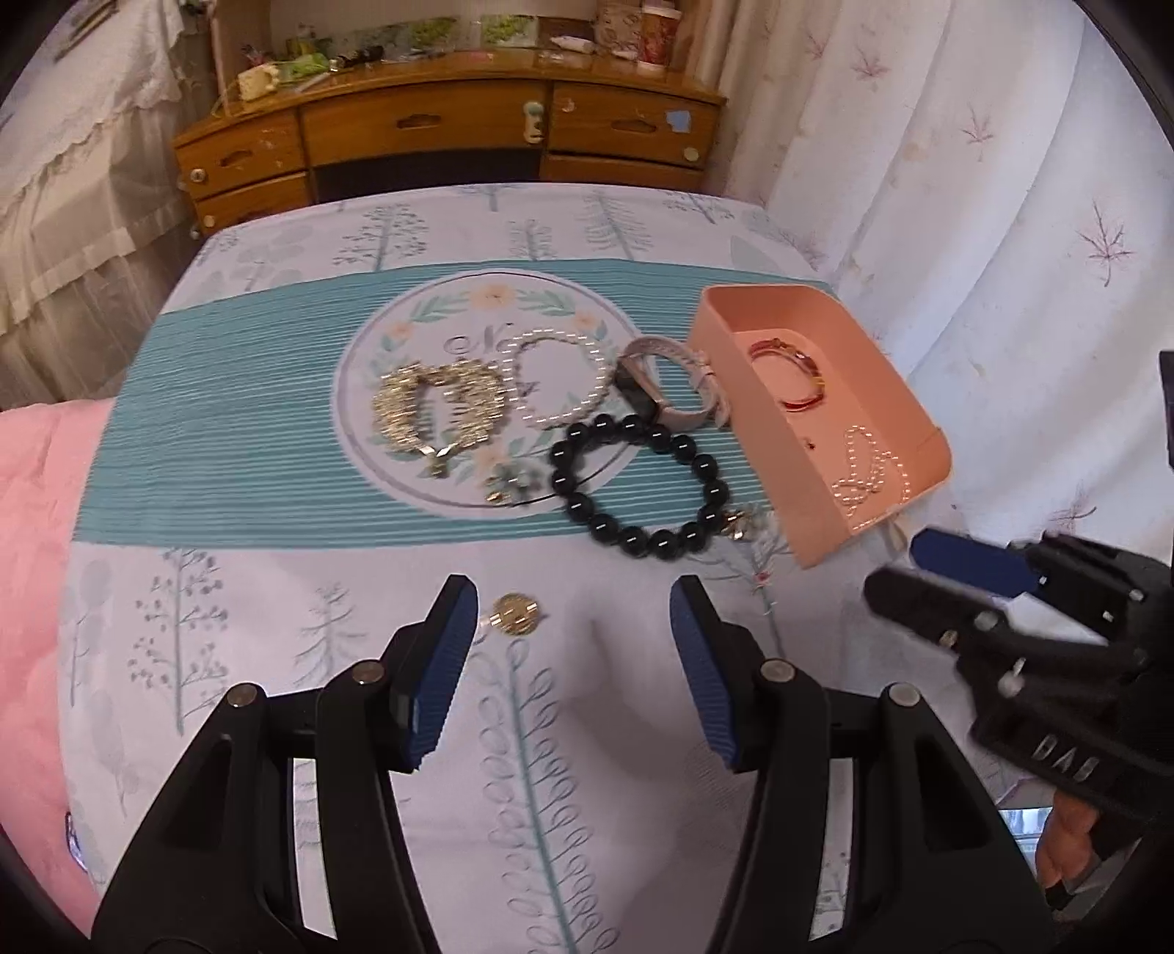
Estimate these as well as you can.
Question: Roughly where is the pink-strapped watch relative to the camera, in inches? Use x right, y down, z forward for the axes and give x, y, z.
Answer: (1.3, -1.7, 9.8)

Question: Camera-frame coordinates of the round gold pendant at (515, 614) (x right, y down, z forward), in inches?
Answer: (-1.1, 2.7, 7.5)

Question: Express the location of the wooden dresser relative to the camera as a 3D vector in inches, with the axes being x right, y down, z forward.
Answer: (1.0, -26.1, 26.9)

